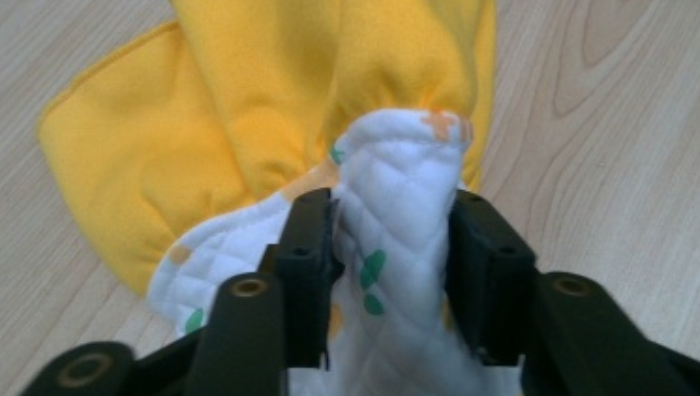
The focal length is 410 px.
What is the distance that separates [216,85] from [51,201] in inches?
3.36

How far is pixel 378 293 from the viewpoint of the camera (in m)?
0.090

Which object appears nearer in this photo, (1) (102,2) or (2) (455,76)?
(2) (455,76)

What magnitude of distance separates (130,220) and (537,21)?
0.596ft

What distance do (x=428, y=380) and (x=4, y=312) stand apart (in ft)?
0.528

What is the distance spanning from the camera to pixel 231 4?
0.143 meters

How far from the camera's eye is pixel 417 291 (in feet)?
0.286

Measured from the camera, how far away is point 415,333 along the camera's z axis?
8.7 centimetres

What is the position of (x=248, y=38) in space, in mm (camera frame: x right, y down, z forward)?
(-36, -56, 143)

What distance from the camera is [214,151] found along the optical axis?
0.140 m

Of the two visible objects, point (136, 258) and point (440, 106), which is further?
point (136, 258)

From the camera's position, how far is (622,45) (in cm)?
17.9

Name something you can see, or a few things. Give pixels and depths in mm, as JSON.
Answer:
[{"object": "yellow cloth", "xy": [258, 77], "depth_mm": 143}]

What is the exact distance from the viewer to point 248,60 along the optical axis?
0.143 metres

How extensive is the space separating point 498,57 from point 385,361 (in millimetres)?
142

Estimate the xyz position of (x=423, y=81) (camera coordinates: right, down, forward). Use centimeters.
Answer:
(1.7, -2.7, 9.4)

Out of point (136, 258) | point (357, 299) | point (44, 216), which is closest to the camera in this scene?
point (357, 299)

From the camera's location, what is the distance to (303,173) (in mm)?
127
